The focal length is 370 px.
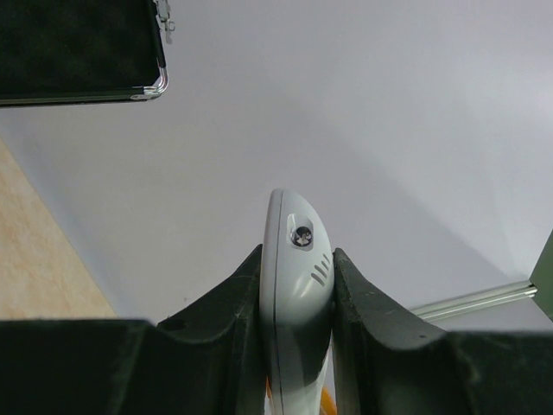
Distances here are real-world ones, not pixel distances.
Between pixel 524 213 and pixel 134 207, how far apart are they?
0.773 meters

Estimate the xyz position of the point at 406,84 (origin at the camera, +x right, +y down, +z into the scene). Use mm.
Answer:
(190, -179, 532)

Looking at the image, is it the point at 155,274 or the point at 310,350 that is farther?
the point at 155,274

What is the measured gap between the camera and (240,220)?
0.617 m

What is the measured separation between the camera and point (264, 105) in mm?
504

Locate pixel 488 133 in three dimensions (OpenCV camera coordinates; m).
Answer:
(0.365, -0.127, 0.617)

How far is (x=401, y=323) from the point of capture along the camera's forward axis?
0.242 feet

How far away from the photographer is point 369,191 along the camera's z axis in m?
0.641

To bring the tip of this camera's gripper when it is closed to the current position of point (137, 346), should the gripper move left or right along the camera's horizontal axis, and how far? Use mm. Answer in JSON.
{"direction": "left", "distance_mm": 22}

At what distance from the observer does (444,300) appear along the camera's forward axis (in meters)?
0.908

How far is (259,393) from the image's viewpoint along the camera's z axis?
0.327 ft

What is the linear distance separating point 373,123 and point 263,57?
0.651ft

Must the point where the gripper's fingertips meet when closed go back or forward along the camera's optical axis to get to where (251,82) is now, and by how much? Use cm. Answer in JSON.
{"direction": "forward", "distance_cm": 33.1}

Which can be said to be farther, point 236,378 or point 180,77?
point 180,77

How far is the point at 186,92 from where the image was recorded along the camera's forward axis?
18.61 inches

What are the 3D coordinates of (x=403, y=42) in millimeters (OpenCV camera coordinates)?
(171, -222, 492)

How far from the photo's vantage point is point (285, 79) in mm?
487

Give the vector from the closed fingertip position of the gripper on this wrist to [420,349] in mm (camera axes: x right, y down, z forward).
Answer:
(7, -3, -108)

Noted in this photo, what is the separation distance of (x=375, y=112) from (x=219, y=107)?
228mm

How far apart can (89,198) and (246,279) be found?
505mm

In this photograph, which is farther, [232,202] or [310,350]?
[232,202]

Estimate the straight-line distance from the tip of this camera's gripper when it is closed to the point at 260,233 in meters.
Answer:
0.495

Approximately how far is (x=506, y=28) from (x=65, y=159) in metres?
0.632

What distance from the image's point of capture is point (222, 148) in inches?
20.84

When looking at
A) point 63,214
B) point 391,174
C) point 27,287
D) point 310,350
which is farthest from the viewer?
point 391,174

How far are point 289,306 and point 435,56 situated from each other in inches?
21.00

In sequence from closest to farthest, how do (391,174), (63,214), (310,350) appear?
1. (310,350)
2. (63,214)
3. (391,174)
